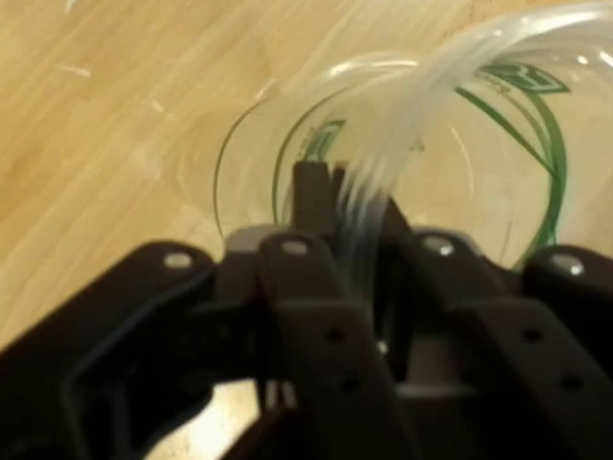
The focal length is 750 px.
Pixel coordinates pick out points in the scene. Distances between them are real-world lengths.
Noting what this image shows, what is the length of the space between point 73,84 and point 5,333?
0.095m

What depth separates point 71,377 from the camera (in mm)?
91

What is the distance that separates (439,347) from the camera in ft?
0.374

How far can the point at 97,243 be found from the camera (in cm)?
27.8

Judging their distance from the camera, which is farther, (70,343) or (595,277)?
(595,277)

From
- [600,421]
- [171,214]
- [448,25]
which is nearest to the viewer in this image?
[600,421]

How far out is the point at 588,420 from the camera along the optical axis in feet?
0.279

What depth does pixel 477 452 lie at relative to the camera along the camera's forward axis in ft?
0.297

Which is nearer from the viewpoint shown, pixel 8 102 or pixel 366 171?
pixel 366 171

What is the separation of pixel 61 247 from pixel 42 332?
18.2 centimetres

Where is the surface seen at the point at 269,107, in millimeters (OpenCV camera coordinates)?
(-15, -48, 295)

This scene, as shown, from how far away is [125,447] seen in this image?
0.349ft

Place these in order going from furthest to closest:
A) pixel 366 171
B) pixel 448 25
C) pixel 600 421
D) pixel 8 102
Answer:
pixel 448 25 > pixel 8 102 > pixel 366 171 > pixel 600 421

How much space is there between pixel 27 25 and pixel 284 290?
187 mm

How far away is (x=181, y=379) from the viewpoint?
11.8 centimetres

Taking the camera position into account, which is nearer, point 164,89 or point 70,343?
point 70,343

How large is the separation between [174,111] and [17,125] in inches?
2.29

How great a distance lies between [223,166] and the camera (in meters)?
0.293

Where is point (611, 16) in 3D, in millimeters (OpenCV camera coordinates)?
(66, -47, 173)

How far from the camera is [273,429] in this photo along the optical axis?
8.8cm

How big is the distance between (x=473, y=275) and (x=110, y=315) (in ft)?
0.187

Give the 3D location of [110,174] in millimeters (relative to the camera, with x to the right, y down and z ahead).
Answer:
(-73, -21, 275)

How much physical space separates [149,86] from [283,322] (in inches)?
7.65
